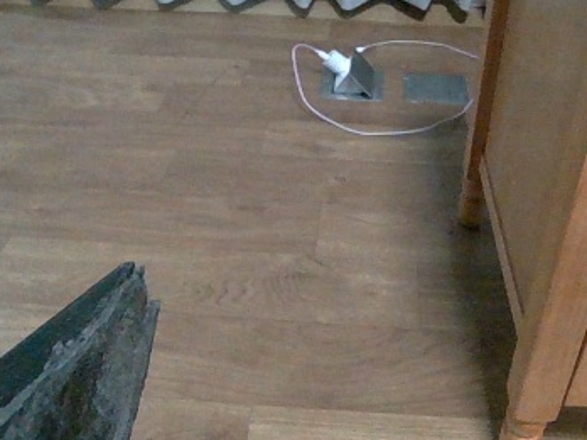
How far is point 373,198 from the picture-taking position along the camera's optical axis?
1.003 meters

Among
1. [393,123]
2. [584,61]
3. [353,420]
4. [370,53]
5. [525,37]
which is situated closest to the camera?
[584,61]

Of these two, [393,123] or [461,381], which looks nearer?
[461,381]

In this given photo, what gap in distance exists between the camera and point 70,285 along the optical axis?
887 mm

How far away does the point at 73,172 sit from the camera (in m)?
1.064

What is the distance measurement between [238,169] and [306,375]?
405 millimetres

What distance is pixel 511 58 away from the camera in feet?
2.182

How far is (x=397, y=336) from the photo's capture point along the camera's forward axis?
2.622ft

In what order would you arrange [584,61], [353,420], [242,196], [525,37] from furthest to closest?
1. [242,196]
2. [353,420]
3. [525,37]
4. [584,61]

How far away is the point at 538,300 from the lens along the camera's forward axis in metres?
0.512

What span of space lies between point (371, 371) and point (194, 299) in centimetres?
24.1

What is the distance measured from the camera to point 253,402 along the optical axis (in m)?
0.736

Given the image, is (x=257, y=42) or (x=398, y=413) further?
(x=257, y=42)

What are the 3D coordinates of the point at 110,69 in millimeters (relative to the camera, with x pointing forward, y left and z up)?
(1323, 355, 294)

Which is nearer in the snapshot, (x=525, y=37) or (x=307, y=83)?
(x=525, y=37)

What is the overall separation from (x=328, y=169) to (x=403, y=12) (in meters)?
0.675

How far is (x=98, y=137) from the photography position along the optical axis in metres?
1.135

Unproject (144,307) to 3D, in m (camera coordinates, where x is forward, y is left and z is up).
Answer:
(0.103, 0.022, -0.013)

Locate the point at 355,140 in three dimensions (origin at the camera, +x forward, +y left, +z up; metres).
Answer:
(1.117, -0.104, 0.133)

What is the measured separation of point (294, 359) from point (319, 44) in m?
0.831

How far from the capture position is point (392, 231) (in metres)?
0.946

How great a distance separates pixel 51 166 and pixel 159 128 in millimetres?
182

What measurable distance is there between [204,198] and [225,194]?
1.18 inches
